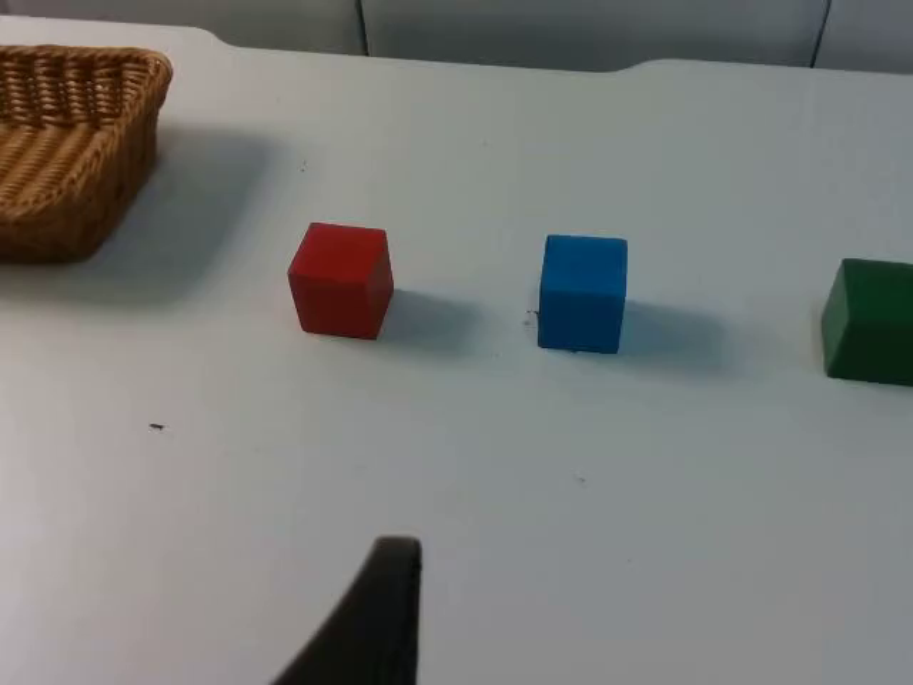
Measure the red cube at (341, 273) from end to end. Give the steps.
True size: about 6.9 cm
Opposite edges: (335, 336), (346, 225)
Size in pixels = sqrt((346 - 335)^2 + (336 - 225)^2) = 112 px
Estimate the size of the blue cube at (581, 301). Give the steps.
True size: about 6.9 cm
Opposite edges: (578, 350), (586, 236)
Size in pixels = sqrt((586 - 578)^2 + (350 - 236)^2) = 114 px
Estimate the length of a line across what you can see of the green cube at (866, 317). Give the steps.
True size: about 6.9 cm
Opposite edges: (866, 260), (866, 381)
Size in pixels = 381 - 260 = 121 px
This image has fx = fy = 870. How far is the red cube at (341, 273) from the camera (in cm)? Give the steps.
Distance from the camera = focal length * true size / size in pixels = 870 * 6.9 / 112 = 53.6 cm
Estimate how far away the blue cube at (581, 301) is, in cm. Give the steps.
Distance from the camera = focal length * true size / size in pixels = 870 * 6.9 / 114 = 52.7 cm
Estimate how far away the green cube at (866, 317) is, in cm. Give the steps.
Distance from the camera = focal length * true size / size in pixels = 870 * 6.9 / 121 = 49.6 cm
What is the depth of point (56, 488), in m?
0.48
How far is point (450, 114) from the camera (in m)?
0.71
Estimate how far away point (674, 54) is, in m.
0.78
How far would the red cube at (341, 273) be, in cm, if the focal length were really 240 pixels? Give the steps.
Distance from the camera = focal length * true size / size in pixels = 240 * 6.9 / 112 = 14.8 cm
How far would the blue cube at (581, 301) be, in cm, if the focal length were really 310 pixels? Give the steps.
Distance from the camera = focal length * true size / size in pixels = 310 * 6.9 / 114 = 18.8 cm
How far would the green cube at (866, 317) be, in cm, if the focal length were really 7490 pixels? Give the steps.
Distance from the camera = focal length * true size / size in pixels = 7490 * 6.9 / 121 = 427.1 cm
